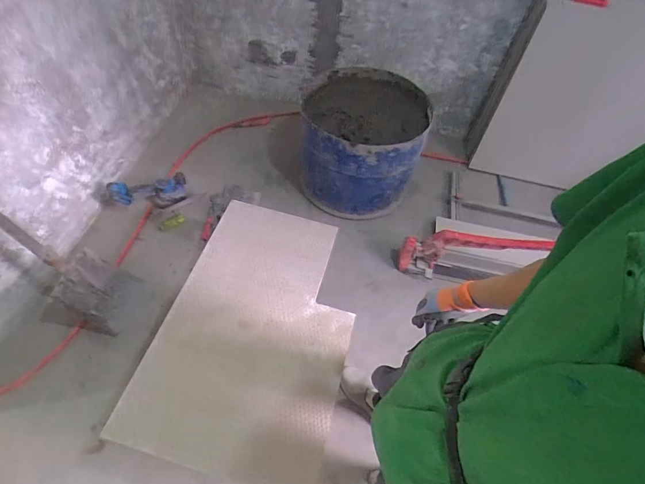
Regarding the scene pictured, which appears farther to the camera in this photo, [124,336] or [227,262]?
[124,336]

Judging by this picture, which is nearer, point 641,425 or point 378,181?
point 641,425

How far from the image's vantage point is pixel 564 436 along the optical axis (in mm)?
233

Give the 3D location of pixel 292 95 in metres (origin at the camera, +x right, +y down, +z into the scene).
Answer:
(-0.167, -0.823, 2.087)

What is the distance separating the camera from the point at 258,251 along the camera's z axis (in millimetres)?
1198

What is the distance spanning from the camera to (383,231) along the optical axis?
171.9 cm

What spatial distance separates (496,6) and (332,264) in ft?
3.667

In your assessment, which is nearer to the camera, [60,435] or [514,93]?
[60,435]

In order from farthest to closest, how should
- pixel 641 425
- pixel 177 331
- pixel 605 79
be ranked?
pixel 605 79, pixel 177 331, pixel 641 425

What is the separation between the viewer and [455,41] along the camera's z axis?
1421mm

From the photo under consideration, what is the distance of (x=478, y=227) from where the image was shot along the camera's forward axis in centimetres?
156.9

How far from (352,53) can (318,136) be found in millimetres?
490

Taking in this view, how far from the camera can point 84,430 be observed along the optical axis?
46.64 inches

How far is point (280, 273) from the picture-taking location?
1.162m

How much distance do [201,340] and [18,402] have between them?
676mm

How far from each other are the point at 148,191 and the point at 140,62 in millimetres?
592

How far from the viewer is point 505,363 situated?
1.052 feet

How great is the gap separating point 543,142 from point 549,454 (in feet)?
6.000

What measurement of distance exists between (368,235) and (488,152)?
736 millimetres

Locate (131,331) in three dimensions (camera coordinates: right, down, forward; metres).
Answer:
(-0.717, 0.337, 1.391)

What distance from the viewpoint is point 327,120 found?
162.0cm

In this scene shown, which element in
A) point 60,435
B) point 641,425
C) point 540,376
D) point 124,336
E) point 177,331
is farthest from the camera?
point 124,336

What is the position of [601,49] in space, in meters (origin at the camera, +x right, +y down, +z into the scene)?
(1.102, -0.761, 1.468)
